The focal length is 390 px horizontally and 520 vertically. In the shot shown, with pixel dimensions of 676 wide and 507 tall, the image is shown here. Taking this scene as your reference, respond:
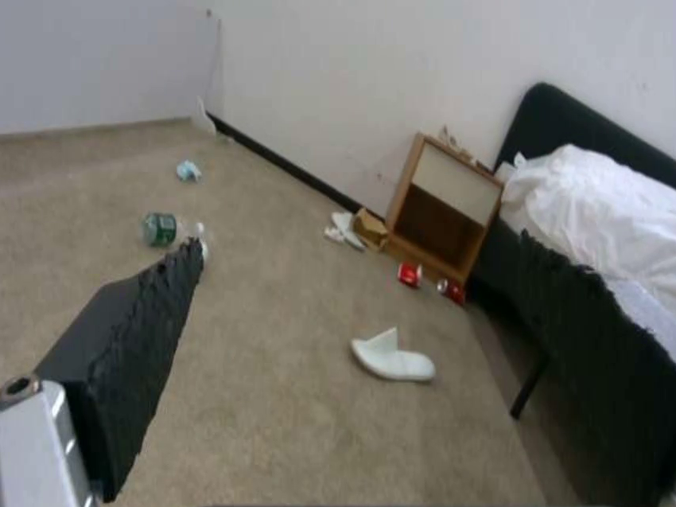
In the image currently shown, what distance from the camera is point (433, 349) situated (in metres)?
1.262

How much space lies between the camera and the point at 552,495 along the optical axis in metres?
0.942

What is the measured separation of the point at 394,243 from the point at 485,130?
663mm

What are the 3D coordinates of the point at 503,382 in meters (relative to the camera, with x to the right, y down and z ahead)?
(0.558, 0.327, 1.306)

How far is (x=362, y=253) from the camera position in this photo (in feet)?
5.372

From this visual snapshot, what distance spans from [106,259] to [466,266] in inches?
58.49

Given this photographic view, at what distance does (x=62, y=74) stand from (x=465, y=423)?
4.367ft

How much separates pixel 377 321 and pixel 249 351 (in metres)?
0.512

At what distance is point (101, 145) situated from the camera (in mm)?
1240

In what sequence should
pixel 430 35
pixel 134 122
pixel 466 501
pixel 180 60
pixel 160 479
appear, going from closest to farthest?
pixel 160 479
pixel 466 501
pixel 134 122
pixel 180 60
pixel 430 35

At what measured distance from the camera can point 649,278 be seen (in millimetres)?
844

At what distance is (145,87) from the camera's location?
58.74 inches

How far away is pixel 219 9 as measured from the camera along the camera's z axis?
1.959 m

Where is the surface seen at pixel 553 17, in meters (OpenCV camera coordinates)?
(1.009, -0.828, 1.808)

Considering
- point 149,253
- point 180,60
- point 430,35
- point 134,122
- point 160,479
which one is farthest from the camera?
point 430,35

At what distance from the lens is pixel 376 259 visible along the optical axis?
65.91 inches

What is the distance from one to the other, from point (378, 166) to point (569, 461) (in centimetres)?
130.4

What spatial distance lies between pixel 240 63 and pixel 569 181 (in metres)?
1.573

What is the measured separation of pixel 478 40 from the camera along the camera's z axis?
1.867 meters

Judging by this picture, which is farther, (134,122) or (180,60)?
(180,60)

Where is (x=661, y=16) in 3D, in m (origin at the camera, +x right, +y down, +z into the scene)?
(1.459, -0.802, 1.761)

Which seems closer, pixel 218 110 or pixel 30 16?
pixel 30 16

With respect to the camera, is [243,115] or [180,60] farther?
[243,115]
